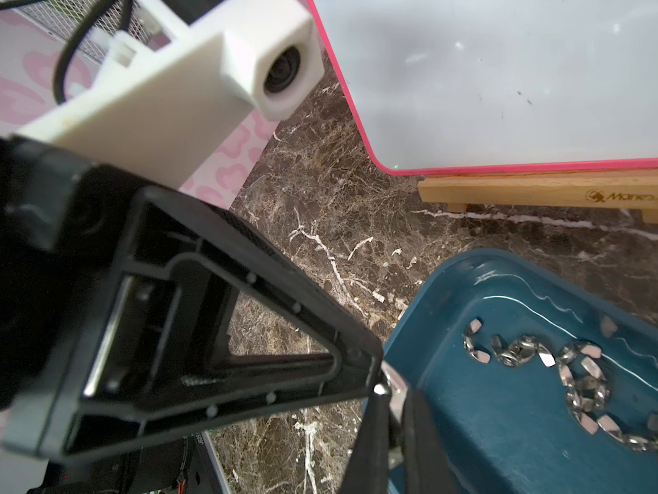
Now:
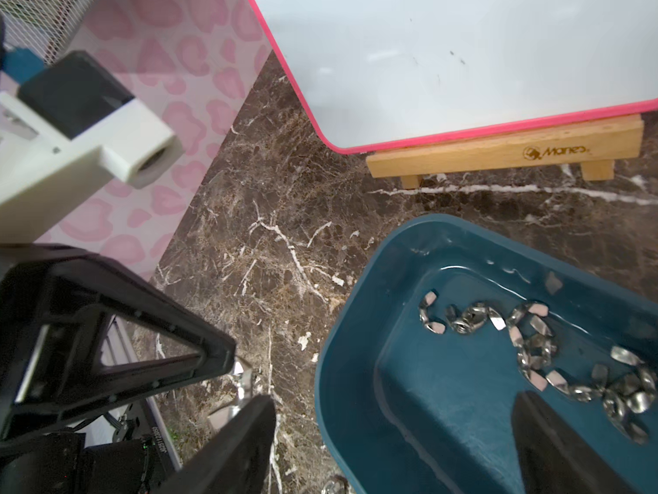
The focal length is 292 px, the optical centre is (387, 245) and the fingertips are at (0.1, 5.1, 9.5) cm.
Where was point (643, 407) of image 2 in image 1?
out of view
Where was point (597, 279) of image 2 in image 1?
out of view
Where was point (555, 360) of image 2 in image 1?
[607, 405]
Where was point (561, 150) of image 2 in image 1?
[627, 196]
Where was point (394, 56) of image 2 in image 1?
[459, 90]
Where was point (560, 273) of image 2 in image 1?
[617, 320]
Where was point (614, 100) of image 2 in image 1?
out of view
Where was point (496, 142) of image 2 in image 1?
[558, 182]
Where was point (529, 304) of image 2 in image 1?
[581, 344]
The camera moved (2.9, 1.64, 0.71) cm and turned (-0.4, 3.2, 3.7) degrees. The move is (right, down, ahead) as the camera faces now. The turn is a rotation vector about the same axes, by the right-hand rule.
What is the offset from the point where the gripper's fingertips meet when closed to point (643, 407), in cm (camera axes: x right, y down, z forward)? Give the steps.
In image 1: out of view, so can't triangulate
Depth by eye ≈ 16.4 cm
Right of the camera ≈ 14.4 cm
Down from the camera ≈ 8.5 cm
Offset = (right, down, depth) − fingertips = (14.4, 8.5, 16.4) − (0.1, 5.1, 9.5) = (14.3, 3.4, 6.9) cm
Between the fingers? no
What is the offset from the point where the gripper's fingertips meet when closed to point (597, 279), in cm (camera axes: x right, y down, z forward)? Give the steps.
In image 1: out of view, so can't triangulate
Depth by eye ≈ 14.3 cm
Right of the camera ≈ 10.3 cm
Down from the camera ≈ 1.5 cm
Offset = (right, down, depth) − fingertips = (10.3, 1.5, 14.3) − (0.1, 5.1, 9.5) = (10.2, -3.6, 4.8) cm
Between the fingers? no
